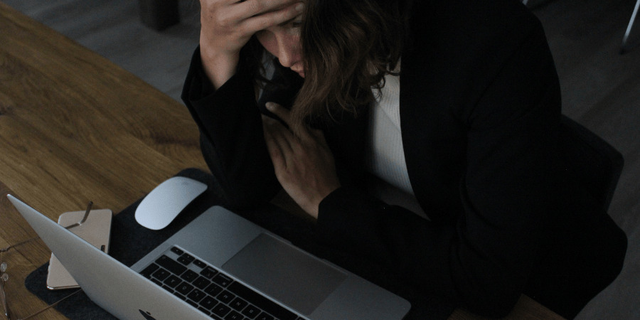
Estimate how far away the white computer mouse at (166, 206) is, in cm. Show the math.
Edges: (140, 225), (192, 178)
Actual span: about 11.7 cm
Span in pixels = sqrt((192 - 140)^2 + (225 - 178)^2) = 70 px
Focal length: about 570 px
Distance from the camera = focal length * actual span / span in pixels = 570 * 11.7 / 70 = 95.3 cm
